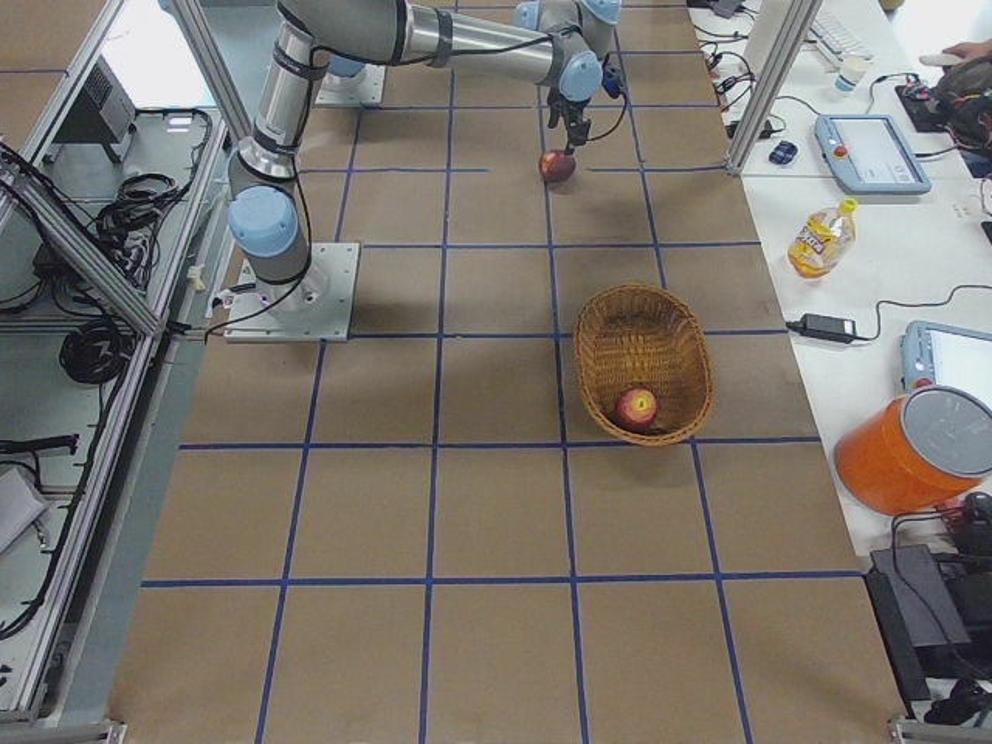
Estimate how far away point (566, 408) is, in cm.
109.6
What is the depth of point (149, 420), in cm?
197.0
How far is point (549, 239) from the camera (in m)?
1.31
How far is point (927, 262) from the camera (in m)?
1.36
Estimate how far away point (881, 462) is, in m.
0.99
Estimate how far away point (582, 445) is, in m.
1.06
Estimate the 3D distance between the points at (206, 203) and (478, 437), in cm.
183.3
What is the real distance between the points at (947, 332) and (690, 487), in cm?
71.6
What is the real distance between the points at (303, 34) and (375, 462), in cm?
71.7
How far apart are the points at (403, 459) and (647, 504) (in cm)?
44.3
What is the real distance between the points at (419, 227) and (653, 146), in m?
0.64
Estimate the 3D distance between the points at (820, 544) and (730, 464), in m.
0.19
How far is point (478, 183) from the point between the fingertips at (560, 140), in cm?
22.2
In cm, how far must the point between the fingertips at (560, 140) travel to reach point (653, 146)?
29.7
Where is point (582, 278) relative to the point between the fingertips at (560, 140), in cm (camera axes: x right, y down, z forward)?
4.2, 32.2, -5.0
